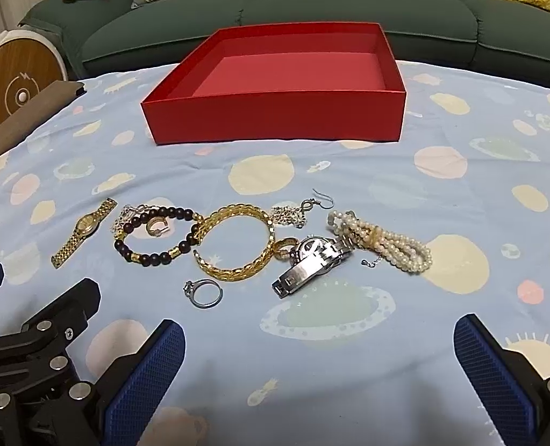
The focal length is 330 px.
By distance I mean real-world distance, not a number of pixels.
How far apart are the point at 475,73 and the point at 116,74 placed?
0.598m

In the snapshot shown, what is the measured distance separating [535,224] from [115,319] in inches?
11.96

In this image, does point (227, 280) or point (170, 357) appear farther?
point (227, 280)

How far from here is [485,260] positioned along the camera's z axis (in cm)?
18.0

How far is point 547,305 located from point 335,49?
0.417 meters

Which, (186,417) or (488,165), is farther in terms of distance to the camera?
(488,165)

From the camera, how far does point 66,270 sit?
0.225 m

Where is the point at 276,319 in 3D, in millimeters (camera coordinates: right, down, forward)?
(0, 53, 179)

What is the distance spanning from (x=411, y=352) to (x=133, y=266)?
0.187 meters

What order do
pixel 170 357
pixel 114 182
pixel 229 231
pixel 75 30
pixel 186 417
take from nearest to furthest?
pixel 170 357
pixel 186 417
pixel 229 231
pixel 114 182
pixel 75 30

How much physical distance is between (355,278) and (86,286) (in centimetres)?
14.8

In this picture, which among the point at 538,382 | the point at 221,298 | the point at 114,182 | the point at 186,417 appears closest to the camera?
the point at 538,382

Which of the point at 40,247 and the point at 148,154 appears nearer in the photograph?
the point at 40,247

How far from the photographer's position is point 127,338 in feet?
0.596

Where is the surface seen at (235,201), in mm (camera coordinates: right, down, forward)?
(-30, -16, 246)

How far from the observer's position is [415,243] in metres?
0.188

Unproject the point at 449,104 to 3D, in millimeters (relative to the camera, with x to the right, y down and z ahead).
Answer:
(187, -131, 308)

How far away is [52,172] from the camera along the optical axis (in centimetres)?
32.7

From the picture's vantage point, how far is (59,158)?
1.133 feet

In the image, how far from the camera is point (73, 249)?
0.782 ft

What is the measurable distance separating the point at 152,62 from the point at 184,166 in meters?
0.939

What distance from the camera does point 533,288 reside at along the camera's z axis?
15.9cm

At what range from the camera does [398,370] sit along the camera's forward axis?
0.148m
